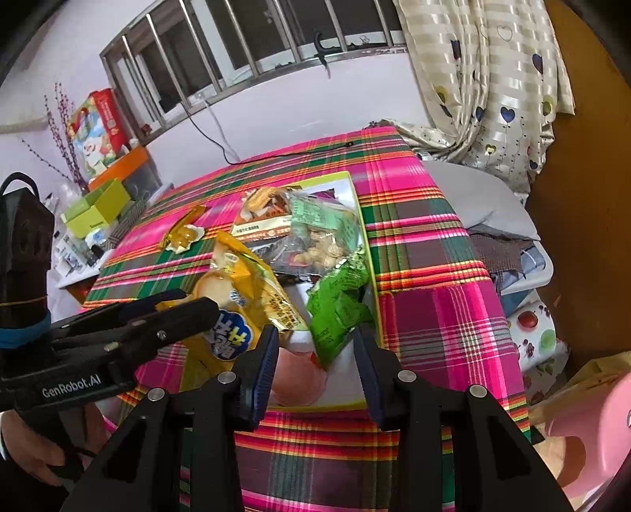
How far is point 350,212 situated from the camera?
23.3 centimetres

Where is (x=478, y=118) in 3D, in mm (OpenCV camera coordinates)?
(459, -419, 469)

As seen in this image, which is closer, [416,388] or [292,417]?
[416,388]

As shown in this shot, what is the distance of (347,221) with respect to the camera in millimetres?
214

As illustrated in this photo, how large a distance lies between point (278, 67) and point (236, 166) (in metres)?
0.370

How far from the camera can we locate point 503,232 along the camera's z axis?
48.6 cm

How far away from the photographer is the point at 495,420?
48 millimetres

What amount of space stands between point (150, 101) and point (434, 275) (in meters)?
1.123

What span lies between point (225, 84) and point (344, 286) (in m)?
0.860

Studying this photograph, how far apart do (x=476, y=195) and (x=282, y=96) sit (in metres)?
0.636

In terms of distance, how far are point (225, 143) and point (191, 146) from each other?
147mm

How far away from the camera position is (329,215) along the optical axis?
20.6cm

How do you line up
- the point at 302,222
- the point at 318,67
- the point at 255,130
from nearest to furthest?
1. the point at 302,222
2. the point at 318,67
3. the point at 255,130

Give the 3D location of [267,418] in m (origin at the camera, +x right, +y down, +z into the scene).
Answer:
(-0.036, 0.114, 0.156)

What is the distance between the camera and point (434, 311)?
17.6 cm

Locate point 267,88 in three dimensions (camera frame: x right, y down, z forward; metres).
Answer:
(-0.145, -0.554, 0.591)

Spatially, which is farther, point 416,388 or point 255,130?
point 255,130

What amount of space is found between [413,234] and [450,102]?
21.68 inches

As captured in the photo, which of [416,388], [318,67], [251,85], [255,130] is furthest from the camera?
[255,130]

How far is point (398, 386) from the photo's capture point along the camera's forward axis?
0.073 m

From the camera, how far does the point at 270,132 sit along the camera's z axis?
2.304 ft

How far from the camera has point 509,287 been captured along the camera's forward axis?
45.4 cm
